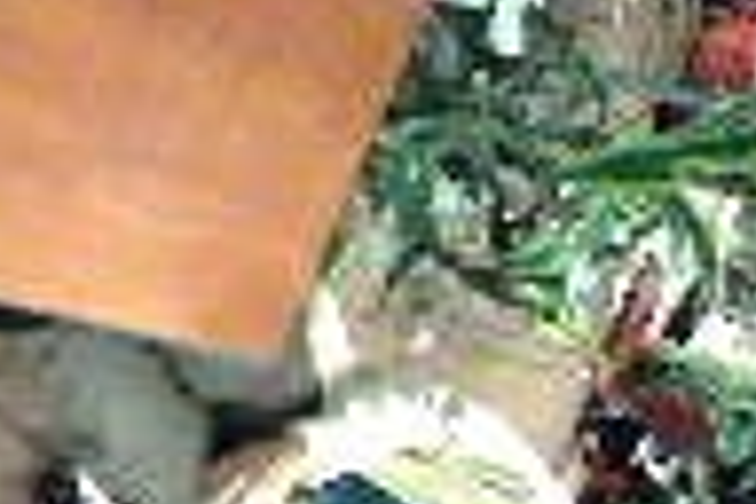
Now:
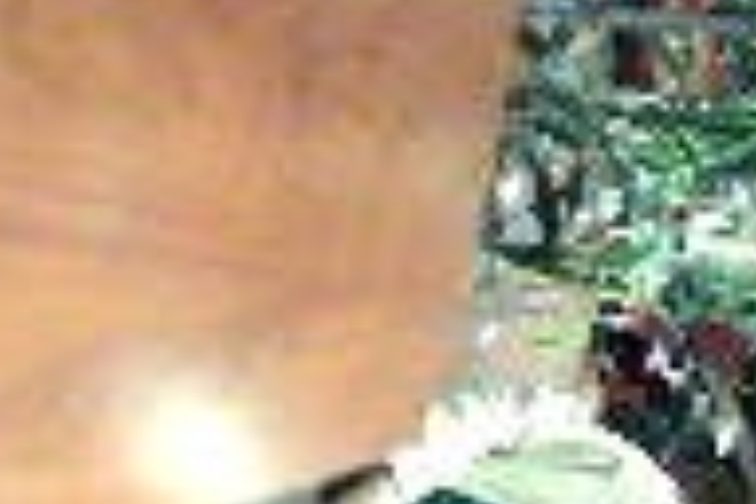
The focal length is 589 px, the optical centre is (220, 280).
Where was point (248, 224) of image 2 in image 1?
[92, 79]
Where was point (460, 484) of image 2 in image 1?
[372, 473]
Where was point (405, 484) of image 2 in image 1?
[318, 457]
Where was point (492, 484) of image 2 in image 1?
[402, 481]
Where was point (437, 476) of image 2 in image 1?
[350, 459]
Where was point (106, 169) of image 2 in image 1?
out of view
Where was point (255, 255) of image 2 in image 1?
[97, 105]
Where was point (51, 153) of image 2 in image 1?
out of view
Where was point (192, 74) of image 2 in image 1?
out of view
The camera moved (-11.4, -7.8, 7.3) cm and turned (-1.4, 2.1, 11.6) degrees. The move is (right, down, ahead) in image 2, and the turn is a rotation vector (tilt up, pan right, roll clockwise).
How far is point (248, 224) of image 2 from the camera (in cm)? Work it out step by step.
Same point in image 1: (92, 79)
Lens distortion: too large to triangulate
Depth by eye ≈ 23.1 cm
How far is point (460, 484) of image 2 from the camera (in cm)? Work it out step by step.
Same point in image 1: (372, 473)
Lens distortion: too large to triangulate
Depth by eye ≈ 78.7 cm
